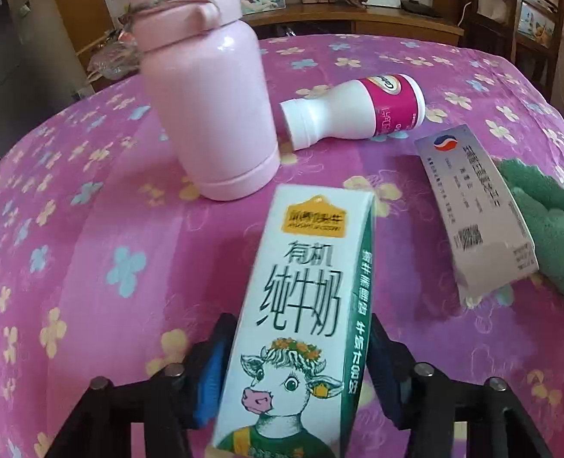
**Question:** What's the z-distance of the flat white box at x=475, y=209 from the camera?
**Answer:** 117 mm

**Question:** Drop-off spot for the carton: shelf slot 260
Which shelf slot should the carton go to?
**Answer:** The carton should go to shelf slot 260.

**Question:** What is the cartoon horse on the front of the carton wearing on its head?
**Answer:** It's a cow, not a horse, and it wears a flower wreath.

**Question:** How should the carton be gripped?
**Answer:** Gently by its sides, so it isn't crushed.

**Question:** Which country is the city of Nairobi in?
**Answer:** Kenya.

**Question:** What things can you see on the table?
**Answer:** A milk carton, a pink bottle, a small white bottle, a flat box and something green and fuzzy.

